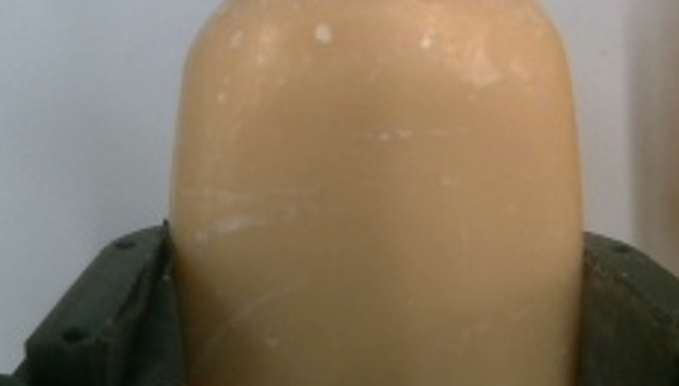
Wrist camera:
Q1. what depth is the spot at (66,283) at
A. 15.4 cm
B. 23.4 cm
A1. A

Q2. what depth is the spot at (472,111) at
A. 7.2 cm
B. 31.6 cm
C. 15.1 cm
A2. A

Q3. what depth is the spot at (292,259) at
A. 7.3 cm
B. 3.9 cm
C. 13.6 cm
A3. A

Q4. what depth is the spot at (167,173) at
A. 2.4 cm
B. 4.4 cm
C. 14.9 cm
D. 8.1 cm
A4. C

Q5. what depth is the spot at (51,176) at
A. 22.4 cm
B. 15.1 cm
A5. B

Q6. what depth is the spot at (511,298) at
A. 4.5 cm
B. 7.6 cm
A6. B

